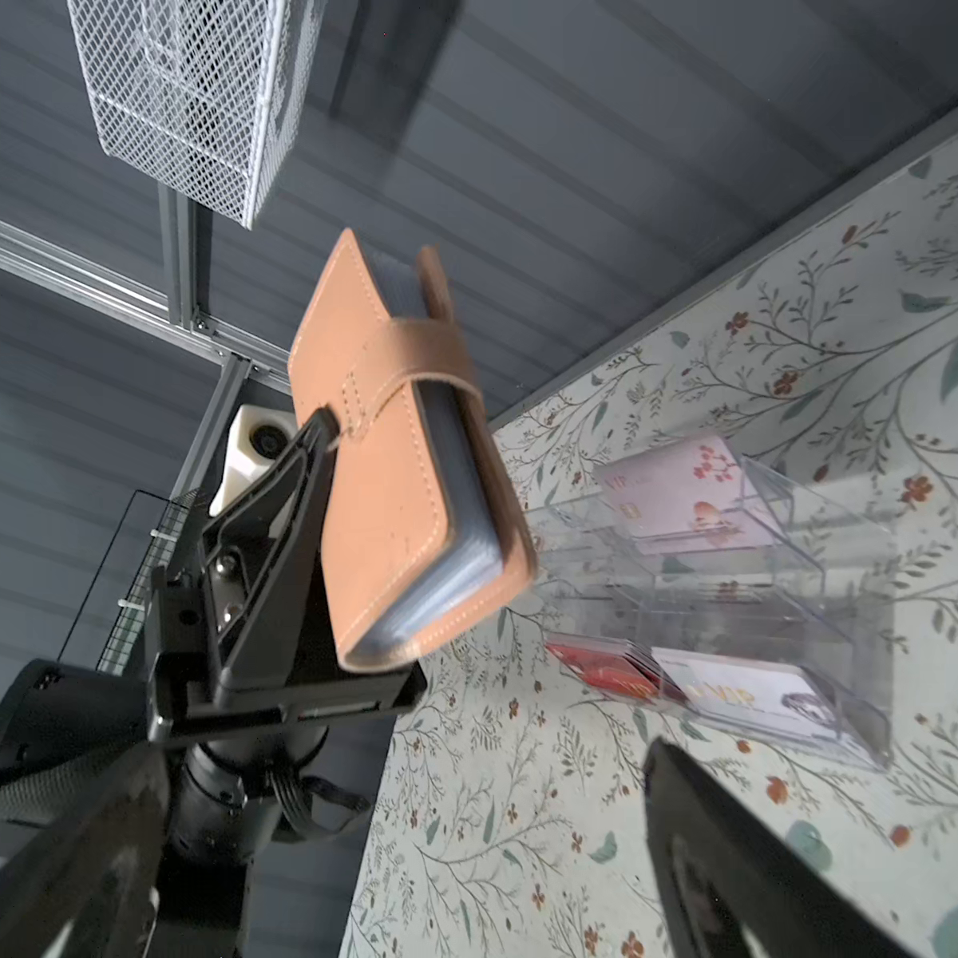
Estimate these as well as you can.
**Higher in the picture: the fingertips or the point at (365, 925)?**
The fingertips

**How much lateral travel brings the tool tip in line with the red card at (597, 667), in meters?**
0.13 meters to the right

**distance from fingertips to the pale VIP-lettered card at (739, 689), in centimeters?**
Around 25 centimeters

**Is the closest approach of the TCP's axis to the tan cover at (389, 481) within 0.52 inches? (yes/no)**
No

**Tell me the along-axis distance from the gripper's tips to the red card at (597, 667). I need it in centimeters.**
Around 21 centimeters

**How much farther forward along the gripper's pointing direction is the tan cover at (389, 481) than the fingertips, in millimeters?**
Around 54 millimeters

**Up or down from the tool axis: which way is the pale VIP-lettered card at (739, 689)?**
Down

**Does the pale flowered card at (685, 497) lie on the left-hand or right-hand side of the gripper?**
Right

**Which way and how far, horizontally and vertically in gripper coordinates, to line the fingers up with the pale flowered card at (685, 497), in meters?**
0.14 meters to the right; 0.05 meters down

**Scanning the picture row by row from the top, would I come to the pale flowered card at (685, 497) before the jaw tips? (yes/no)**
Yes

